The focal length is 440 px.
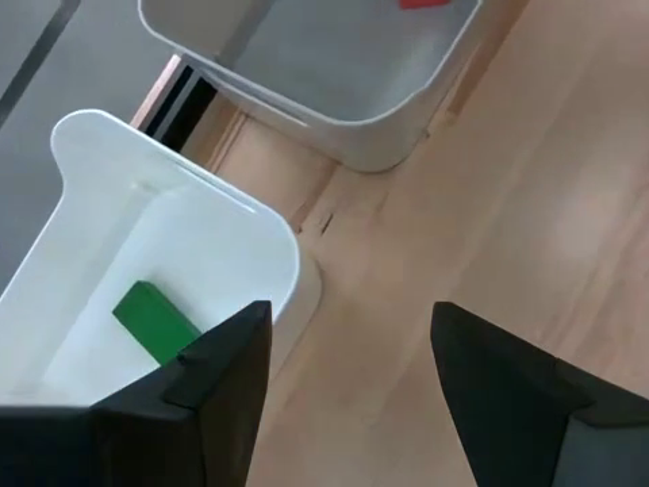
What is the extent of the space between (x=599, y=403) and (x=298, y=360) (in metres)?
0.180

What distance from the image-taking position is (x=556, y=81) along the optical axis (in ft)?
0.745

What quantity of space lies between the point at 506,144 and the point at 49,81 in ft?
5.173

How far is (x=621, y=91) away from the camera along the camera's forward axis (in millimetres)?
219

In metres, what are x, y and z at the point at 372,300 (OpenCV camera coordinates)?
(0.025, 0.030, 0.226)

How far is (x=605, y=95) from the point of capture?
220mm

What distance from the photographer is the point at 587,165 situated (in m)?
0.215

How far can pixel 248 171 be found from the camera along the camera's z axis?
0.848 feet

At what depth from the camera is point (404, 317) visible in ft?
0.723

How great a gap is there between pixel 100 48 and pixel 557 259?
153.3cm

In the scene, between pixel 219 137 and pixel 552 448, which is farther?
pixel 219 137

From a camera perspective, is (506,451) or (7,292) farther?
(7,292)

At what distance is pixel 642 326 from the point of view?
0.647 feet

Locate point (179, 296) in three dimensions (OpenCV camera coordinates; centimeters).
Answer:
(-8.4, 3.1, 25.1)

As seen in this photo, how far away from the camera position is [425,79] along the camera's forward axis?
24.0 cm

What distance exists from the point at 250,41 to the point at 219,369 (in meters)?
0.248

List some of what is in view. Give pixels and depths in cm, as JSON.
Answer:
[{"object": "green block", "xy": [158, 325], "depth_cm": 23.8}]

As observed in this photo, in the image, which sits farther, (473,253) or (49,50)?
(49,50)
